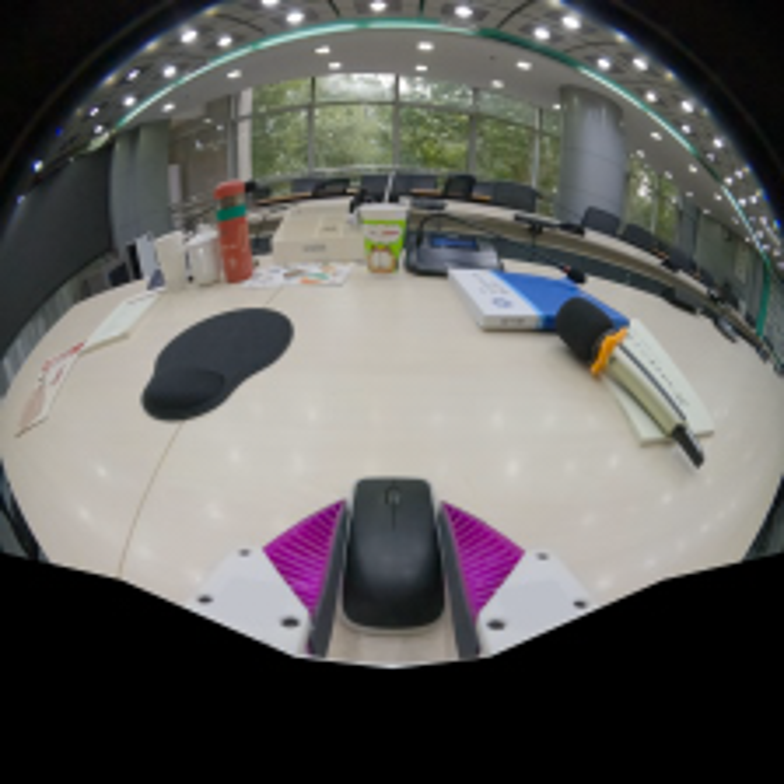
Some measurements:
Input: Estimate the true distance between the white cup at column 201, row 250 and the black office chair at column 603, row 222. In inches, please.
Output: 144.3
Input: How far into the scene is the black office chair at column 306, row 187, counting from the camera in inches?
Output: 136.6
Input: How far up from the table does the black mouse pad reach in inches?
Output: 0.7
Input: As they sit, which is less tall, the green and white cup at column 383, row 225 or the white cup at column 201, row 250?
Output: white cup
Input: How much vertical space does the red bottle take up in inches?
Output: 8.0
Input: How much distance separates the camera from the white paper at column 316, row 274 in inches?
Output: 22.0
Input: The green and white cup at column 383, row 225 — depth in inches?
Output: 18.6
